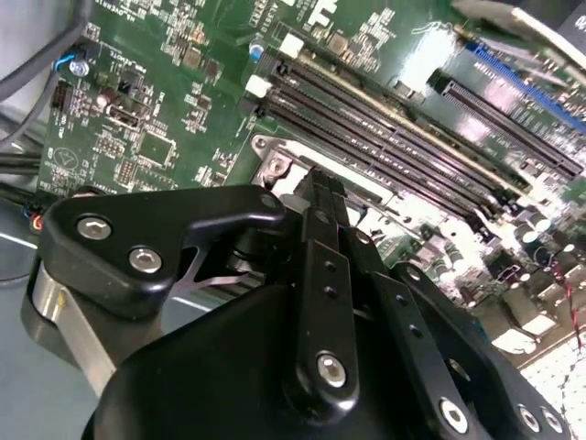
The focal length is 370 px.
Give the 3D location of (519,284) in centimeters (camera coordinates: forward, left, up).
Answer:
(23.4, -14.9, -4.3)

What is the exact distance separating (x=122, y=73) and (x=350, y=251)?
0.132 m

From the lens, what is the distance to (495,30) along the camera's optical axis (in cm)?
11.7

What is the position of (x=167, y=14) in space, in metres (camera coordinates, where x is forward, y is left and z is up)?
(0.151, 0.052, 0.085)

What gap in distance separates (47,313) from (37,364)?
129mm

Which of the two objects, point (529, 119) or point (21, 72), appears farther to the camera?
point (529, 119)

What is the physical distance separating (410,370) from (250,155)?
13.9cm

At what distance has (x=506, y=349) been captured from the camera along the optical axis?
0.230 meters

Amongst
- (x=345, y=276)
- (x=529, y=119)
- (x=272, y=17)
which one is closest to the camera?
(x=345, y=276)

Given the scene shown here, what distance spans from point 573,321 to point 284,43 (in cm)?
20.8

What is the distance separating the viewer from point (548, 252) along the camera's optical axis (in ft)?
0.673

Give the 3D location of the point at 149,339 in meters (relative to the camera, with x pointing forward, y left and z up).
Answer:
(0.068, 0.027, -0.023)

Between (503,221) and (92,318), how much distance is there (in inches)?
7.61

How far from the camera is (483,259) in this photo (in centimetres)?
22.7

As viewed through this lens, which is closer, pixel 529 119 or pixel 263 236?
pixel 263 236

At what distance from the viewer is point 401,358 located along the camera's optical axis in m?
0.074

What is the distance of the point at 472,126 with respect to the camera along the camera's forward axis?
0.177 m

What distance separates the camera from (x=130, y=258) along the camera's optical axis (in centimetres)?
7.0

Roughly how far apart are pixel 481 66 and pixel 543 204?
0.305ft

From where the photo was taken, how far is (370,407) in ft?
0.220

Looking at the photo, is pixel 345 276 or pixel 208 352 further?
pixel 345 276

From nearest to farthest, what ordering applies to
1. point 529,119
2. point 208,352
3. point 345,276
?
point 208,352
point 345,276
point 529,119

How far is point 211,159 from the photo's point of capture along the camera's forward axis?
0.188 m
